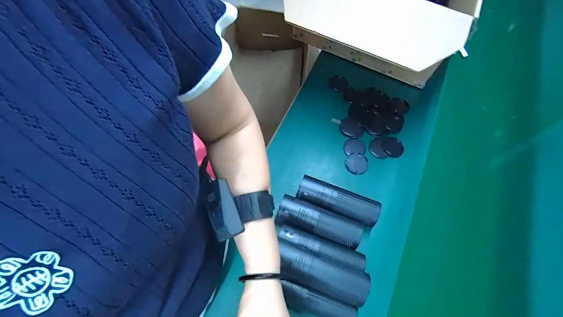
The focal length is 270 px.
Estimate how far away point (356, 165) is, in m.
0.621
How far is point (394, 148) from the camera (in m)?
0.645
